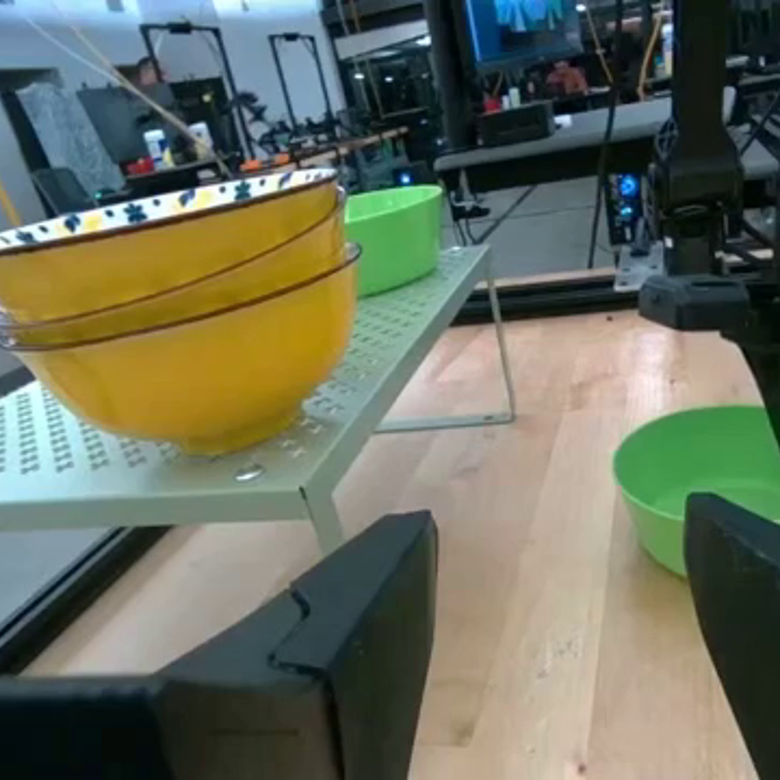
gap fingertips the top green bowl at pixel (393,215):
33.3 centimetres
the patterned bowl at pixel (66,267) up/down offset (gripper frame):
Up: 2.5 centimetres
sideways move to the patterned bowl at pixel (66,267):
Left: 12.1 centimetres
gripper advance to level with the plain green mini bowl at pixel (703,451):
25.5 centimetres
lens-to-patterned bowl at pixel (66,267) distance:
18.3 centimetres
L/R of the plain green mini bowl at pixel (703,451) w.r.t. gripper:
Right
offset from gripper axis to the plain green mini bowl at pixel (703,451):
Right: 10.6 centimetres and down: 10.4 centimetres
